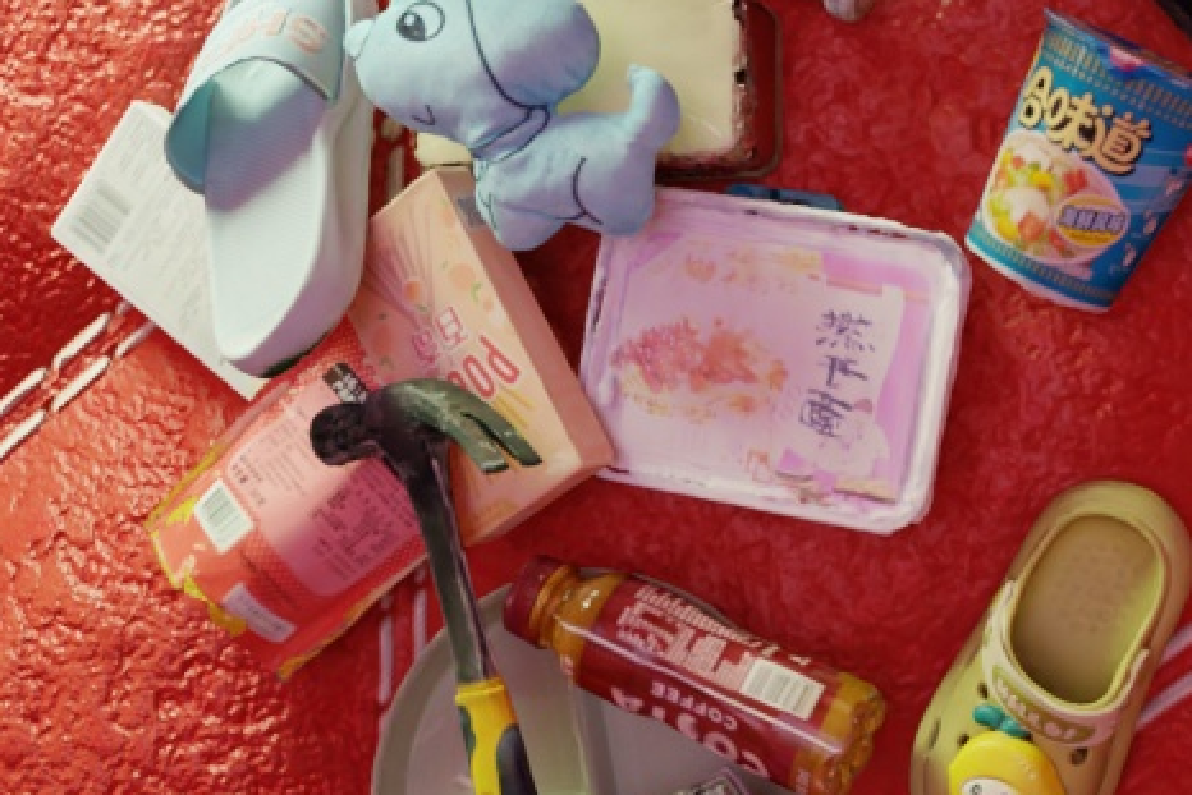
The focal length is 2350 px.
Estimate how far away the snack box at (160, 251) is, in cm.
118.0
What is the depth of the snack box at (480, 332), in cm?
108.1
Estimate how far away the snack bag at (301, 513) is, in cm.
113.5
